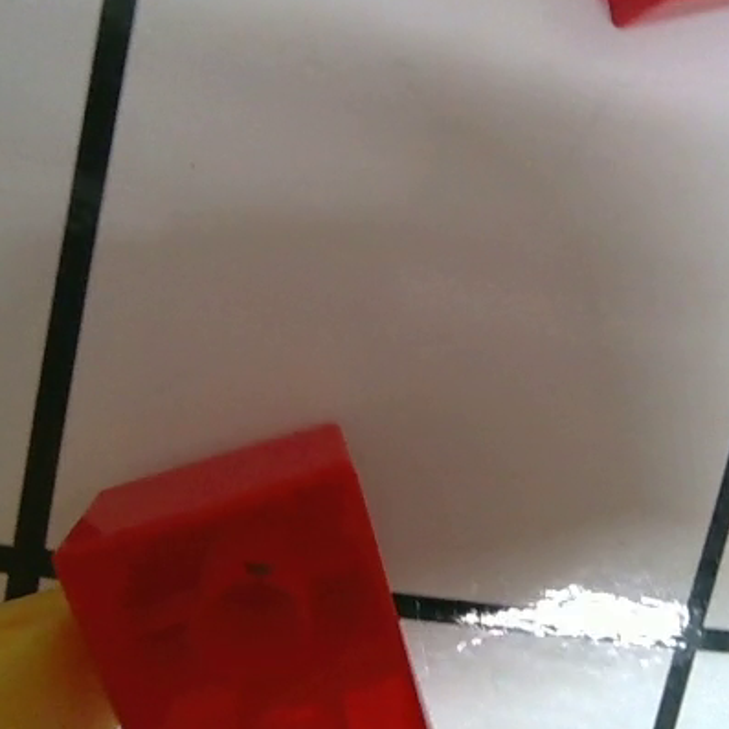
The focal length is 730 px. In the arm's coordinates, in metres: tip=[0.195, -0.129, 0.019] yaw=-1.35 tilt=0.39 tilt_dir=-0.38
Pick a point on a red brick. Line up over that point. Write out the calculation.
Red brick: at (263, 628)
Going straight down, the gripper lands at: (422, 575)
Error right in the picture ≈ -0.022 m
Error up in the picture ≈ 0.007 m (measured in the arm's xy plane; from this camera angle, the point appears below the landing spot)
Picture right, in the arm's axes = (cos(yaw), sin(yaw)) = (cos(-1.35), sin(-1.35)) = (0.219, -0.976)
Picture up, in the arm's axes = (-sin(yaw), cos(yaw)) = (0.976, 0.219)
Move = error right × picture right + error up × picture up = -0.022 × (0.219, -0.976) + 0.007 × (0.976, 0.219) = (0.002, 0.023) m
Target = tip + move = (0.195, -0.129) + (0.002, 0.023) = (0.197, -0.106) m
Length of the move = √(0.002² + 0.023²) = 0.023 m
Lined up to begin with (within 0.02 m)? 0.023 ≥ 0.02, so no
